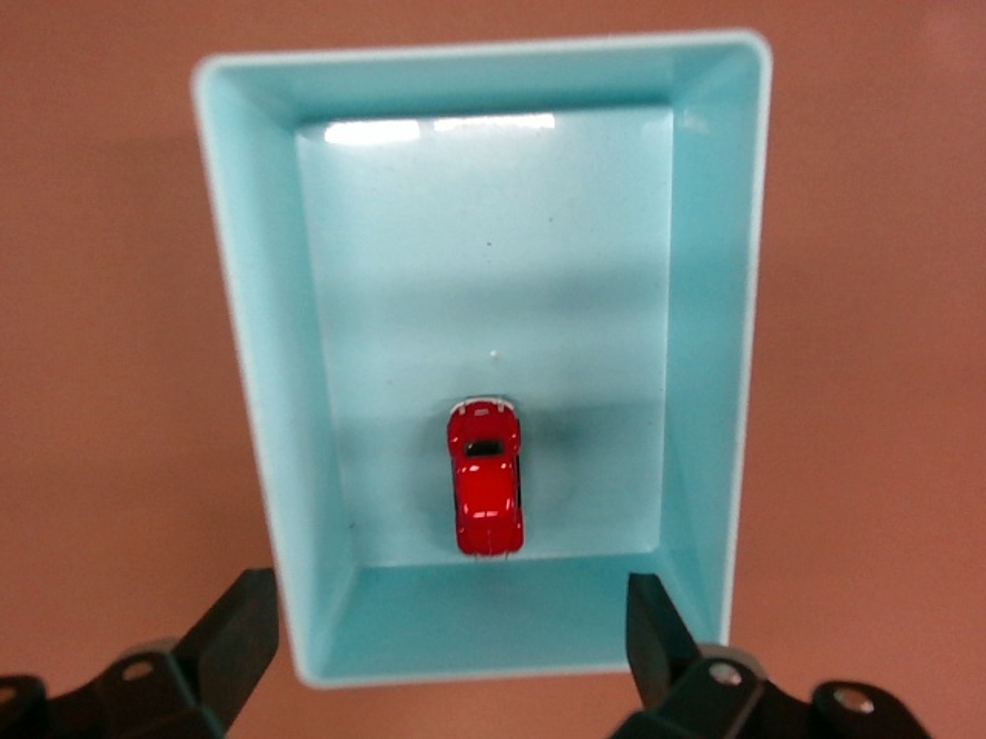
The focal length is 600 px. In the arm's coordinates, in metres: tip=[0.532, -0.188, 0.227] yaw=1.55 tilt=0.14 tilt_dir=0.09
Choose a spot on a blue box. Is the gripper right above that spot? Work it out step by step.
Blue box: pixel (521, 222)
Where the gripper would land: (470, 376)
Error right in the image ≈ 0.033 m
Error up in the image ≈ 0.096 m
Image right, in the arm's axes = (cos(yaw), sin(yaw)) = (cos(1.55), sin(1.55)) = (0.021, 1.000)
Image up, in the arm's axes = (-sin(yaw), cos(yaw)) = (-1.000, 0.021)
Move = error right × image right + error up × image up = 0.033 × (0.021, 1.000) + 0.096 × (-1.000, 0.021) = (-0.095, 0.035) m
New position = tip + move = (0.532, -0.188) + (-0.095, 0.035) = (0.437, -0.153) m
Length of the move = √((-0.095)² + 0.035²) = 0.101 m
Lined up (within 0.02 m)? 0.101 ≥ 0.02, so no
